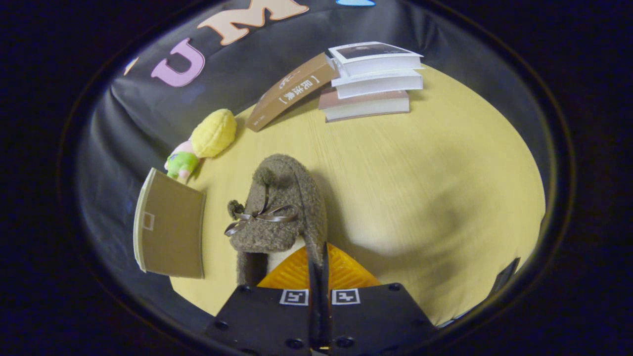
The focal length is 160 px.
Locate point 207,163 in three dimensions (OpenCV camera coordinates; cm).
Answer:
(-37.3, -7.9, 43.8)

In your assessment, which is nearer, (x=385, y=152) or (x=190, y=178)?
(x=385, y=152)

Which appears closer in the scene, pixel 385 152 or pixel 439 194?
pixel 439 194

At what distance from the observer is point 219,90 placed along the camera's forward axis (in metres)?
0.478

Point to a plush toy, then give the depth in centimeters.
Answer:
(204,140), 34.8 centimeters

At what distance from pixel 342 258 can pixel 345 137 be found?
222mm

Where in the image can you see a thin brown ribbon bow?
[256,215]

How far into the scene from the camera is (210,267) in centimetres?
26.1

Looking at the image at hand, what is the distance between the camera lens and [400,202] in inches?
7.64

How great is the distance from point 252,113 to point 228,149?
0.455 feet

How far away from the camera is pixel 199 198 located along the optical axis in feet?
1.118

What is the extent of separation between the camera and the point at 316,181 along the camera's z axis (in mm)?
258

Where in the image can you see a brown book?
[292,91]

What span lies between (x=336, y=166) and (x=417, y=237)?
16.9 centimetres

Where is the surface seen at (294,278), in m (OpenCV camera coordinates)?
(-0.017, 0.072, 0.090)

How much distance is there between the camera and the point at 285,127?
344 mm

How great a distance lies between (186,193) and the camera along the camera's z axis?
300 mm

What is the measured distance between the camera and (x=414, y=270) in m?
0.148

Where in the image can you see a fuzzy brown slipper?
(282, 207)

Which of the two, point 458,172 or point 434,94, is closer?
point 458,172

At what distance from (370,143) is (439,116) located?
152 millimetres

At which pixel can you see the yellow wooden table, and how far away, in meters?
(420, 197), 0.186 meters

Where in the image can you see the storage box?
(171, 232)
